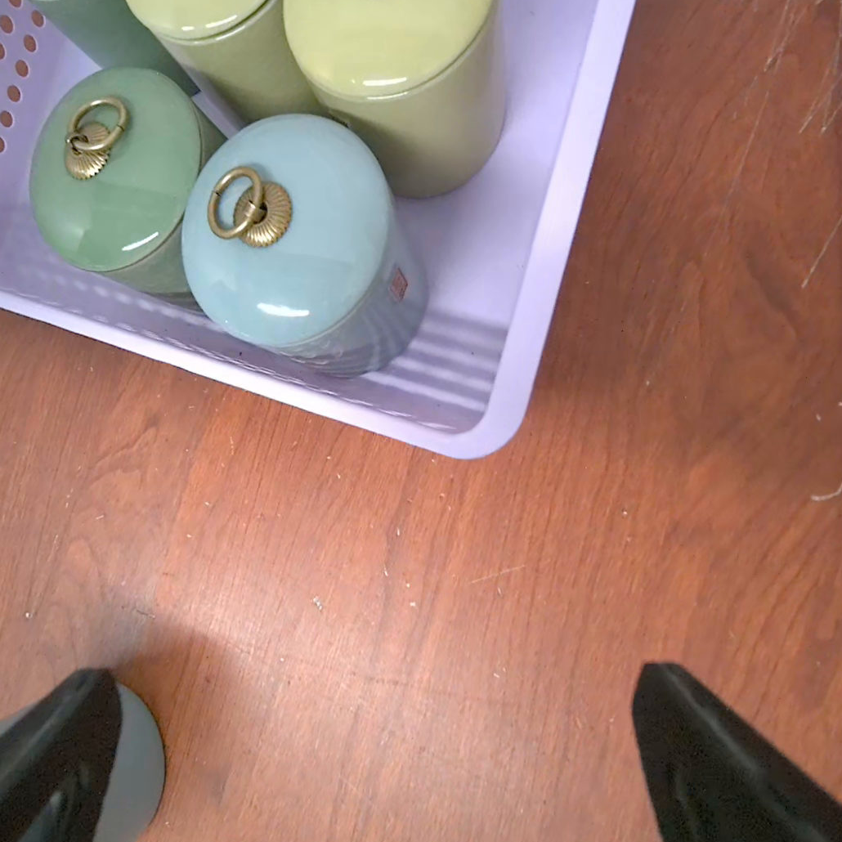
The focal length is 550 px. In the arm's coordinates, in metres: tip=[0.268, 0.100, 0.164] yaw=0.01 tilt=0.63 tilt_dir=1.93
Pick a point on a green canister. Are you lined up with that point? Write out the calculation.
Green canister: at (124, 142)
Where the gripper would land if lowered straight down: (468, 559)
Gap right in the image ~ -0.119 m
Gap up in the image ~ 0.150 m
Image right, in the arm's axes = (cos(yaw), sin(yaw)) = (cos(0.01), sin(0.01)) = (1.000, 0.010)
Image up, in the arm's axes = (-sin(yaw), cos(yaw)) = (-0.010, 1.000)
Move = gap right * image right + gap up * image up = -0.119 * (1.000, 0.010) + 0.150 * (-0.010, 1.000) = (-0.120, 0.149) m
Target = tip + move = (0.268, 0.100) + (-0.120, 0.149) = (0.148, 0.249) m
Length of the move = sqrt((-0.120)**2 + 0.149**2) = 0.191 m
Lined up (within 0.02 m)? 0.191 >= 0.02, so no
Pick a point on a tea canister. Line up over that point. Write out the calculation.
Tea canister: at (304, 271)
Where the gripper would land if lowered straight down: (468, 559)
Gap right in the image ~ -0.044 m
Gap up in the image ~ 0.096 m
Image right, in the arm's axes = (cos(yaw), sin(yaw)) = (cos(0.01), sin(0.01)) = (1.000, 0.010)
Image up, in the arm's axes = (-sin(yaw), cos(yaw)) = (-0.010, 1.000)
Move = gap right * image right + gap up * image up = -0.044 * (1.000, 0.010) + 0.096 * (-0.010, 1.000) = (-0.045, 0.096) m
Target = tip + move = (0.268, 0.100) + (-0.045, 0.096) = (0.223, 0.196) m
Length of the move = sqrt((-0.045)**2 + 0.096**2) = 0.106 m
Lined up before moving (within 0.02 m)? 0.106 >= 0.02, so no
